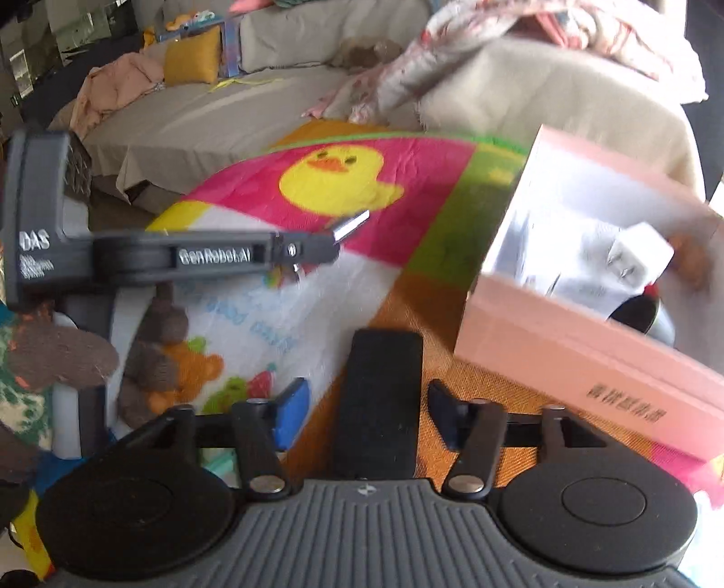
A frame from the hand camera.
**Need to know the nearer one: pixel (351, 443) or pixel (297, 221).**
pixel (351, 443)

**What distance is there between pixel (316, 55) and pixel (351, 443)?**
around 121.9 centimetres

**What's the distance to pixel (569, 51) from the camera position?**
around 23.8 centimetres

